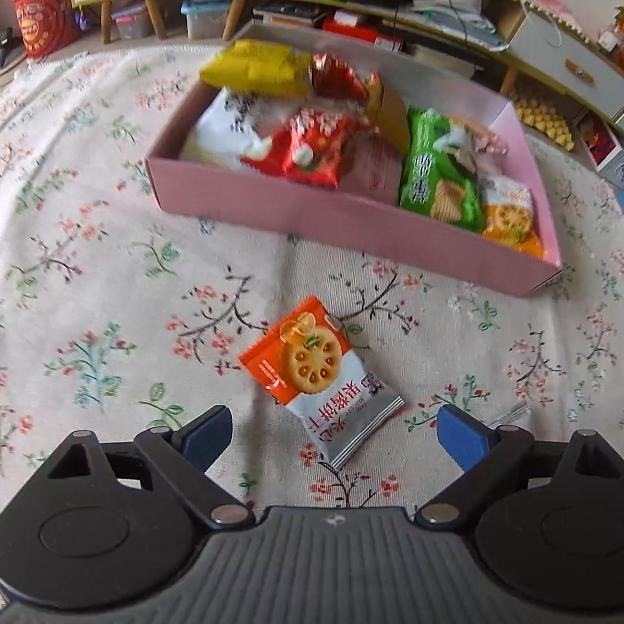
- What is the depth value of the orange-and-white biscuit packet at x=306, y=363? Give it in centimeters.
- About 16.5 centimeters.
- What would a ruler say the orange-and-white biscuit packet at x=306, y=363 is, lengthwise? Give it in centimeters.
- About 7.0 centimeters.
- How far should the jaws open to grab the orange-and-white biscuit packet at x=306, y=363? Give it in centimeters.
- About 4.1 centimeters.
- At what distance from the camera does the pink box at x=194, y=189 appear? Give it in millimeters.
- About 165 millimeters.
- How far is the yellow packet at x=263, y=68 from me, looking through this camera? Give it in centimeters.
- About 15.5 centimeters.
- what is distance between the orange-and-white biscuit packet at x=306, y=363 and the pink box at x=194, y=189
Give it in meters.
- About 0.106 meters.
